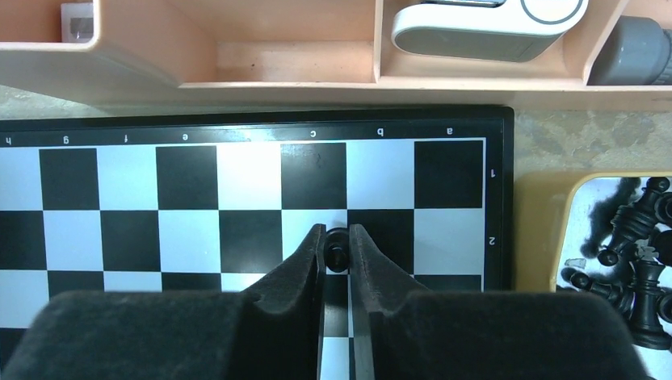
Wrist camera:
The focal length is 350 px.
Any idea how far point x=12, y=44 is from point x=296, y=277? [mm]
106mm

hey which is further back, point x=280, y=53 or point x=102, y=41
Point x=280, y=53

Is point x=12, y=44 nearer the camera than point x=338, y=334, or is it the reverse?
Point x=12, y=44

